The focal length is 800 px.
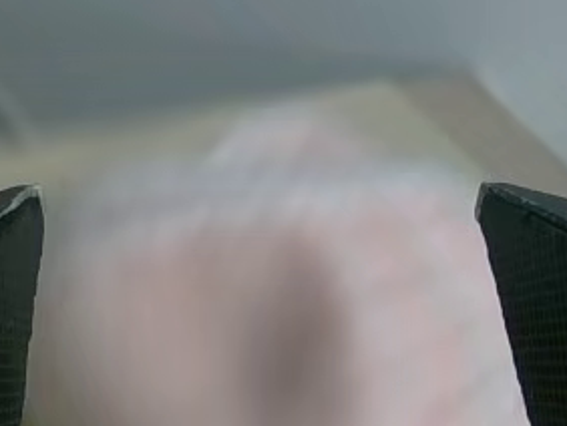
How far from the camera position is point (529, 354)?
3.74 inches

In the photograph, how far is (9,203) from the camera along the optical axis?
89 millimetres

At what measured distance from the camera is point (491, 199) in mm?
107

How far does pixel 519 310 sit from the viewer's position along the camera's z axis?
98 mm

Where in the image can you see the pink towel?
[294, 400]

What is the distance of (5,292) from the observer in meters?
0.08

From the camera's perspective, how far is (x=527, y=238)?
95 millimetres
